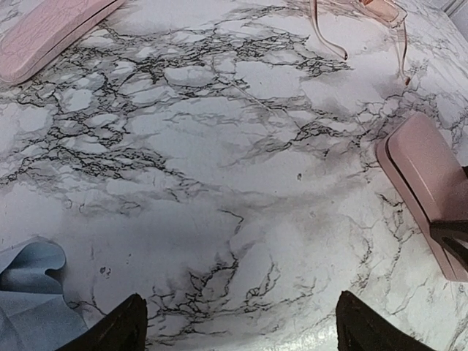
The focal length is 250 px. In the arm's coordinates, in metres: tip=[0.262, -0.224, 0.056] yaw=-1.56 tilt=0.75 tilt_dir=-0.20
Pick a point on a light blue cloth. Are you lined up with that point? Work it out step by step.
Light blue cloth: at (49, 316)
Where the gripper would land, going straight down: (225, 292)
Error right in the image ≈ -0.116 m
Error up in the image ≈ -0.027 m
Image right, in the arm's axes = (cos(yaw), sin(yaw)) = (cos(-1.56), sin(-1.56)) = (0.011, -1.000)
Image up, in the arm's axes = (-sin(yaw), cos(yaw)) = (1.000, 0.011)
Move = error right · image right + error up · image up = -0.116 · (0.011, -1.000) + (-0.027) · (1.000, 0.011) = (-0.028, 0.116) m
New position = tip + move = (0.262, -0.224) + (-0.028, 0.116) = (0.234, -0.108) m
Length of the move = √((-0.028)² + 0.116²) = 0.119 m
Lined up (within 0.02 m)? 0.119 ≥ 0.02, so no
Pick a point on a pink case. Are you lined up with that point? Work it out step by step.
Pink case: at (57, 22)
Where the gripper would land, going straight down: (225, 292)
Error right in the image ≈ -0.153 m
Error up in the image ≈ 0.195 m
Image right, in the arm's axes = (cos(yaw), sin(yaw)) = (cos(-1.56), sin(-1.56)) = (0.011, -1.000)
Image up, in the arm's axes = (-sin(yaw), cos(yaw)) = (1.000, 0.011)
Move = error right · image right + error up · image up = -0.153 · (0.011, -1.000) + 0.195 · (1.000, 0.011) = (0.193, 0.155) m
New position = tip + move = (0.262, -0.224) + (0.193, 0.155) = (0.455, -0.069) m
Length of the move = √(0.193² + 0.155²) = 0.248 m
Lined up (within 0.02 m)? 0.248 ≥ 0.02, so no
